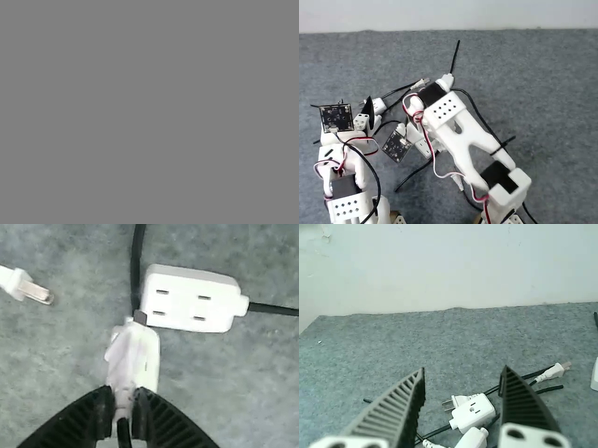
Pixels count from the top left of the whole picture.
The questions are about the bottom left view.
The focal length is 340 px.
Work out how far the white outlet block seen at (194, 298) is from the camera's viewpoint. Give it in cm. 17.8cm
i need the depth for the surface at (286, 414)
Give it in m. 0.242m
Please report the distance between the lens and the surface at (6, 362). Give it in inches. 8.5in
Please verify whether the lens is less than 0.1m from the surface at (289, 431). No
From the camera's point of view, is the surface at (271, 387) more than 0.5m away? No
